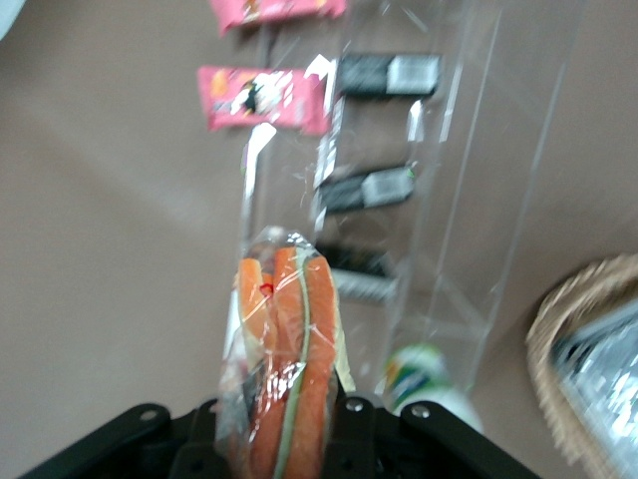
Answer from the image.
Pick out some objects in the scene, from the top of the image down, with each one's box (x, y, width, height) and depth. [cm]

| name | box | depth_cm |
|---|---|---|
| clear plastic organizer | [241, 0, 342, 390] | 43.6 |
| clear plastic package | [387, 0, 197, 391] | 40.3 |
| clear plastic package | [315, 0, 156, 389] | 28.2 |
| clear plastic package | [240, 18, 102, 232] | 43.6 |
| black snack bar | [338, 54, 103, 44] | 27.7 |
| pink snack packet | [197, 66, 132, 70] | 35.7 |
| black snack bar | [319, 167, 95, 48] | 29.7 |
| black snack bar | [316, 243, 81, 58] | 31.6 |
| woven basket | [526, 254, 112, 225] | 40.8 |
| clear plastic package | [552, 299, 86, 179] | 41.1 |
| white green bottle | [383, 343, 99, 89] | 28.6 |

